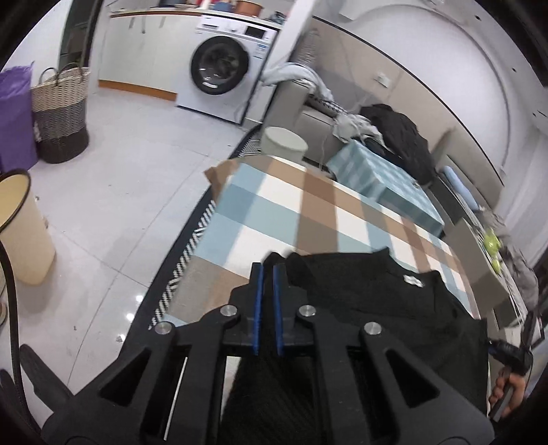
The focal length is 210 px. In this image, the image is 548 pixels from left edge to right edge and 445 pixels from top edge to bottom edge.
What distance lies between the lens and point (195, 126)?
1.52 metres

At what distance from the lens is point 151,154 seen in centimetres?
109.4

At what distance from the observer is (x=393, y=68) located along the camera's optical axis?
1489 mm

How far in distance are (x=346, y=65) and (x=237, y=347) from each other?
232.6 cm

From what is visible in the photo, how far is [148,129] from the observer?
1.28 m

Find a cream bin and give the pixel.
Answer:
(20, 225)

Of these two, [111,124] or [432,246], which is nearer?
[432,246]

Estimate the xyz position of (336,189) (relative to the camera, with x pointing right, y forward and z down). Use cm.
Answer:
(14.5, 42.8, -5.9)

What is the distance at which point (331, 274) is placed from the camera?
245 millimetres

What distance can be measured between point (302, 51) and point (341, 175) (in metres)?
1.13

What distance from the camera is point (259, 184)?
337 mm

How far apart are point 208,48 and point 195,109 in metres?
0.60

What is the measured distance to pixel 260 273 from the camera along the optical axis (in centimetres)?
10.6

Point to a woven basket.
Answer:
(61,113)

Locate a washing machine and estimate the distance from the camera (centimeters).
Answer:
(223,68), 140.7 centimeters

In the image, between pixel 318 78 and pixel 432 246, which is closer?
pixel 432 246

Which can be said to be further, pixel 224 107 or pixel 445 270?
pixel 224 107

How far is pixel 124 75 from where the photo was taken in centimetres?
151.6

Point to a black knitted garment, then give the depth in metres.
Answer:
(376, 301), 0.236 metres

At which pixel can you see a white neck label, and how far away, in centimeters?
(413, 280), 29.9 centimeters

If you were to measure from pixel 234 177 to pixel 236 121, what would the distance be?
162.8 centimetres

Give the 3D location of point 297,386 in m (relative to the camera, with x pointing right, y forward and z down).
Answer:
(0.024, 0.131, 0.139)
